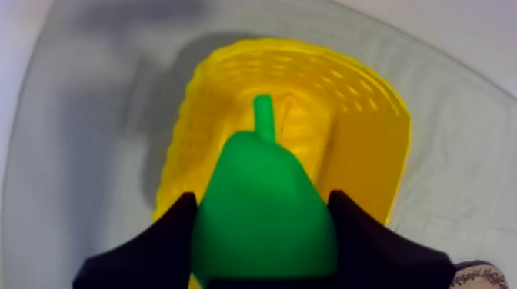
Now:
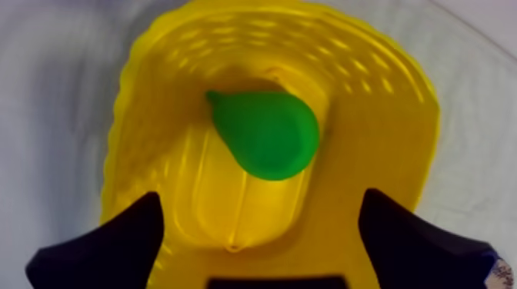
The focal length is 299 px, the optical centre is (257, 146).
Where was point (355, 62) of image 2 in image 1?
[348, 87]
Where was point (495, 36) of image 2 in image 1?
[475, 65]
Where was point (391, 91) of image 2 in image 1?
[375, 108]
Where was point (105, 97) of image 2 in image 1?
[152, 110]
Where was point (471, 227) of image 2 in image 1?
[459, 233]
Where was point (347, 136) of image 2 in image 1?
[345, 147]
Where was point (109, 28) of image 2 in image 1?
[158, 56]
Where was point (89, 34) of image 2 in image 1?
[141, 59]
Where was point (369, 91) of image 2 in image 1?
[360, 110]
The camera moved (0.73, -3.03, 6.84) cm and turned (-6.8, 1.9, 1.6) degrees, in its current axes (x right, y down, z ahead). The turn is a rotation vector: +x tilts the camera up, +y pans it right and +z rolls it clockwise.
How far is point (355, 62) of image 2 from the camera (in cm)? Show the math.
Same point in image 1: (348, 87)
Lens distortion: too large to triangulate
Estimated depth ~ 19.2 cm
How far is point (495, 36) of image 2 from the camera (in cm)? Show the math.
Same point in image 1: (475, 65)
Lens distortion: too large to triangulate
Estimated depth ~ 26.5 cm
